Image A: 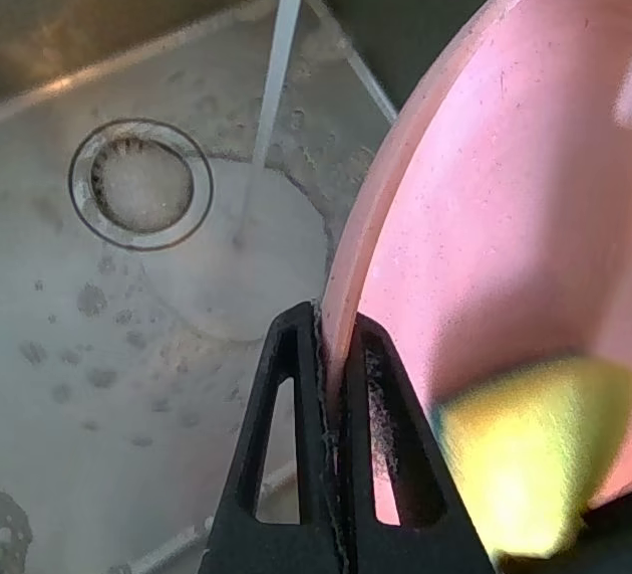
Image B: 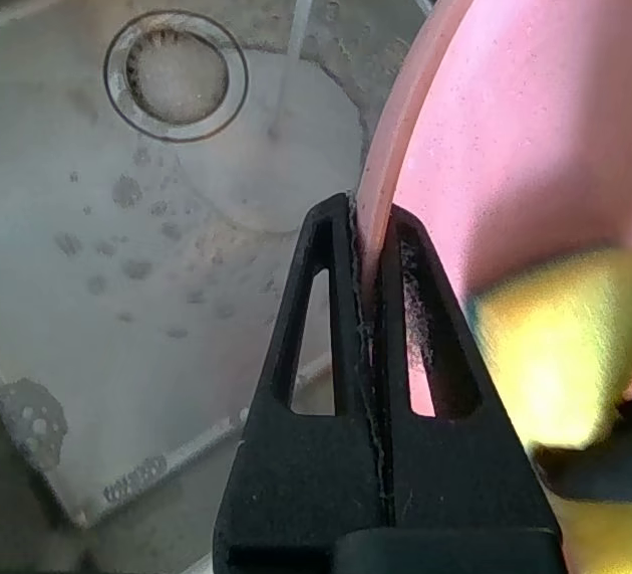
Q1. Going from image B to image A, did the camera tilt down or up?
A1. up

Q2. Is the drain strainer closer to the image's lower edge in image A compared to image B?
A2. yes

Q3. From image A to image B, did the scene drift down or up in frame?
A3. up

